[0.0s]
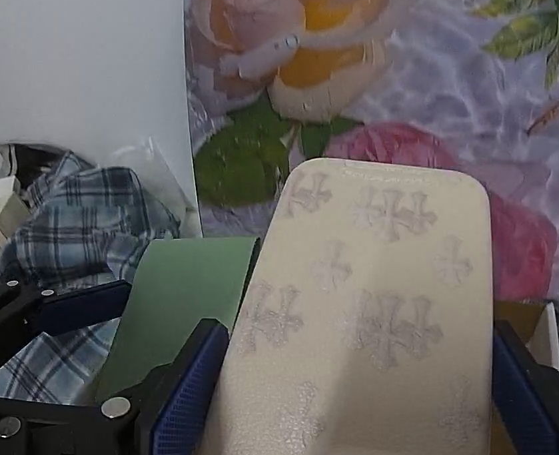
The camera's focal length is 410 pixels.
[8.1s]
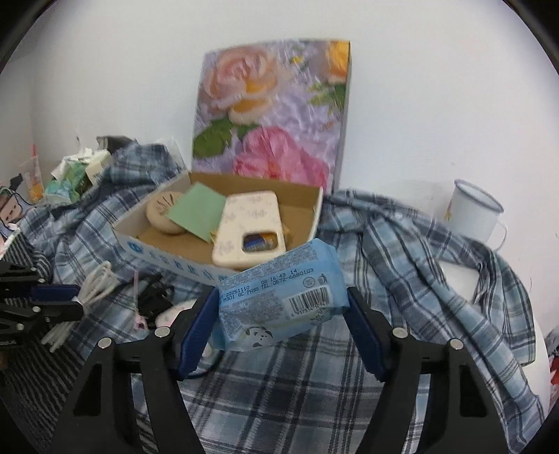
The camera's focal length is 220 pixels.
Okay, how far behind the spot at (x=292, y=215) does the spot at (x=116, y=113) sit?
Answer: 16.1 centimetres
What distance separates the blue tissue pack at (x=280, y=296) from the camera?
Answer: 9.7 centimetres
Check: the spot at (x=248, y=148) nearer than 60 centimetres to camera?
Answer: yes
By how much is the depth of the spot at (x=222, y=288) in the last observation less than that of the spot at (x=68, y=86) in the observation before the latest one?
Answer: 36.3 centimetres
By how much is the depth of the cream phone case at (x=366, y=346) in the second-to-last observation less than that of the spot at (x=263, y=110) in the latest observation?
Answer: 22.3 centimetres
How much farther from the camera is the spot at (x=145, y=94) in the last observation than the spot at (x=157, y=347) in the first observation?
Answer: 23.7 centimetres
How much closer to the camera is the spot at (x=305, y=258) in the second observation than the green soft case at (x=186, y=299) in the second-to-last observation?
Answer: 8.2 centimetres
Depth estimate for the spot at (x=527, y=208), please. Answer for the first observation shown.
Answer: 20.5 centimetres
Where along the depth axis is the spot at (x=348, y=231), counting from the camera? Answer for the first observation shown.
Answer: 12.5 centimetres
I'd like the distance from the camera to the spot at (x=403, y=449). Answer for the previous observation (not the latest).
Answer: 8.5 centimetres
